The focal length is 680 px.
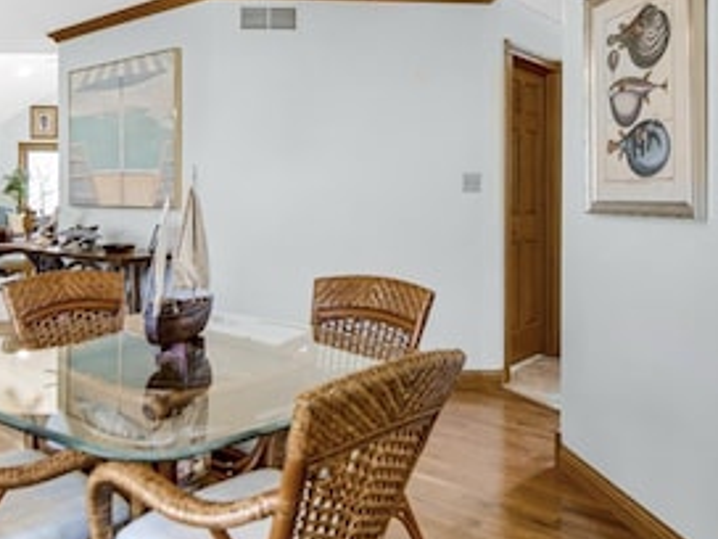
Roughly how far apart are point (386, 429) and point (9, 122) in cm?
1060

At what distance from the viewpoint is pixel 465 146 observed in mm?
4261

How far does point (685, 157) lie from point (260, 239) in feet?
8.12

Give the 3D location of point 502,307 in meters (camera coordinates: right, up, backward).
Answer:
(0.85, -0.21, -4.42)

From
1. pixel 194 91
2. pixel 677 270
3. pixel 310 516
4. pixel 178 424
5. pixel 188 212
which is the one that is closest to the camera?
pixel 310 516

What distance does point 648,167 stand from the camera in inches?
97.4

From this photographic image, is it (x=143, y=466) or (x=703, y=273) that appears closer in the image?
(x=143, y=466)

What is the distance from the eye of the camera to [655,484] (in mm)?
2540

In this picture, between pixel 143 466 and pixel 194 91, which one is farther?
pixel 194 91

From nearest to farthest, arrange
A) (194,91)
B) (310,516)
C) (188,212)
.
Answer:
(310,516) → (188,212) → (194,91)

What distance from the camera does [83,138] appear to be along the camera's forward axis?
186 inches

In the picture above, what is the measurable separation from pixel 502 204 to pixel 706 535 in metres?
2.37

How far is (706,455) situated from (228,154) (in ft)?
9.34

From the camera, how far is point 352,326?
2.52m

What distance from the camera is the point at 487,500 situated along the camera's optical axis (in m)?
2.87

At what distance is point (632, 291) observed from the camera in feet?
8.66

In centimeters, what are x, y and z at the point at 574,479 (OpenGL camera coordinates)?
(85, -84, -307)

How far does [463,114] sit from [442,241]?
790 millimetres

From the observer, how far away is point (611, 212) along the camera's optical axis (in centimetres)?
269

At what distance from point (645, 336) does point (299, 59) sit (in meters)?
2.52

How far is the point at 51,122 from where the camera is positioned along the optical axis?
408 inches

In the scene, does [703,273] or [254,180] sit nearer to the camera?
[703,273]

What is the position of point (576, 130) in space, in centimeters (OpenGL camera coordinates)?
(88, 60, -294)
